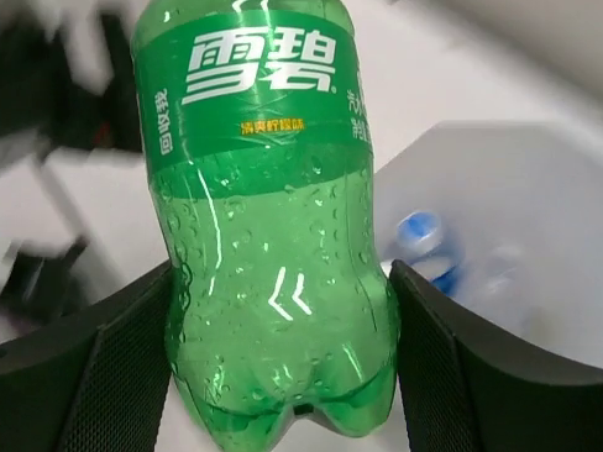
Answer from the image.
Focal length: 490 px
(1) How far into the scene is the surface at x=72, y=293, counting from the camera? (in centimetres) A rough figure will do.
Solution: 55
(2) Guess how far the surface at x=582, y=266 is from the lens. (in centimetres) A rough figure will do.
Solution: 43
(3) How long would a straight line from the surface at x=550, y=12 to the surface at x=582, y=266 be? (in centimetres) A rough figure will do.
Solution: 49
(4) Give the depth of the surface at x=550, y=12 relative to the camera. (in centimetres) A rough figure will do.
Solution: 72
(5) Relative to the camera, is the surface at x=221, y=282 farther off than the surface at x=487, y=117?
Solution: No.
